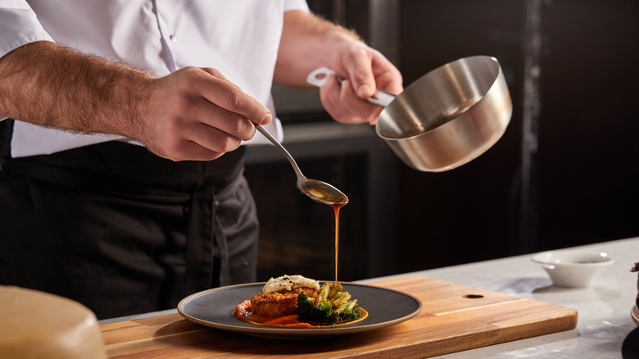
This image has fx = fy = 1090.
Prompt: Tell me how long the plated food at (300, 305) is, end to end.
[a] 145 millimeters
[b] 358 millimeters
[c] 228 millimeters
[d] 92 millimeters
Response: a

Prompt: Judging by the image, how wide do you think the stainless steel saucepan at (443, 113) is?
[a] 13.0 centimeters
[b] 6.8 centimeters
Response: a

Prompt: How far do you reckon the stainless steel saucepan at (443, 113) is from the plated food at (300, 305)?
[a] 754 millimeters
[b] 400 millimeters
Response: b

